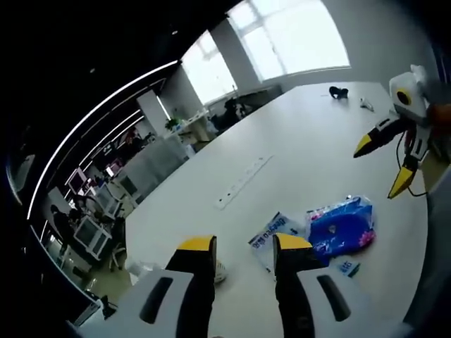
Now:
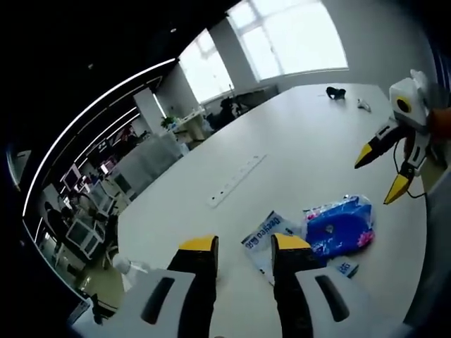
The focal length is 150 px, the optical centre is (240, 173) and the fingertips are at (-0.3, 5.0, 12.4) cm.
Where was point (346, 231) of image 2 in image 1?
[348, 231]
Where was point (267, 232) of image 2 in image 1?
[272, 232]
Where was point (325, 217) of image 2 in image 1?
[328, 217]
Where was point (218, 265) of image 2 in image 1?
[220, 264]
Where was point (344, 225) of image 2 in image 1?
[346, 225]
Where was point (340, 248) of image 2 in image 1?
[342, 247]
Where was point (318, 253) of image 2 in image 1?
[321, 252]
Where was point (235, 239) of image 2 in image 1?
[242, 240]
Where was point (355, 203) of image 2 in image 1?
[357, 204]
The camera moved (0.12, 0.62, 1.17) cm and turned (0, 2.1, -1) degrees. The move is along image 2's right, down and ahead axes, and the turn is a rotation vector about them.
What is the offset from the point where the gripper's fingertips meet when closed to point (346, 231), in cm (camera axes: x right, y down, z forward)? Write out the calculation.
Match in image 1: (348, 231)
Lens distortion: too large to triangulate
Depth by eye ~ 19.6 cm
Right of the camera ~ 18.3 cm
Down from the camera ~ 9.9 cm
From the fingertips = (right, down, depth) - fingertips = (18.3, 9.9, 19.6) - (-0.3, 5.0, 12.4) = (18.6, 4.9, 7.2) cm
Is that point where the fingertips would close? no
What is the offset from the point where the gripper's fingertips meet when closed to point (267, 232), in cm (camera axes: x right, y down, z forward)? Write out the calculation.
Match in image 1: (272, 232)
Lens distortion: small
Corrected for the turn = (272, 232) rotated by (0, -2.1, 1) degrees = (265, 232)
Disparity in x = 265 - 267 = -2 px, too small to triangulate
Depth by eye ~ 29.2 cm
Right of the camera ~ 5.6 cm
Down from the camera ~ 12.2 cm
From the fingertips = (right, down, depth) - fingertips = (5.6, 12.2, 29.2) - (-0.3, 5.0, 12.4) = (5.9, 7.2, 16.8) cm
Is that point where the fingertips would close? no
